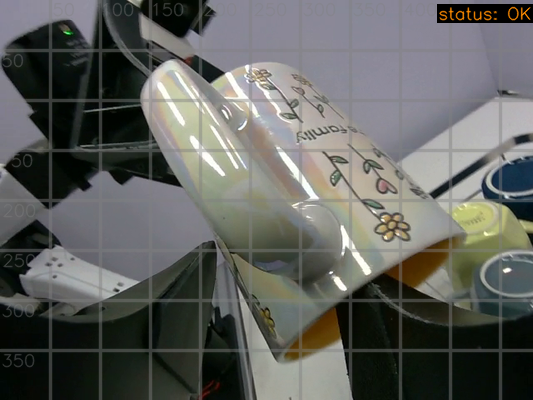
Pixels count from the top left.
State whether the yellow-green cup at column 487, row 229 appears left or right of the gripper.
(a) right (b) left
a
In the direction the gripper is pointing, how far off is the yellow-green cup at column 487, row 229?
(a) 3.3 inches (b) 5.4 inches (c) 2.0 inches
a
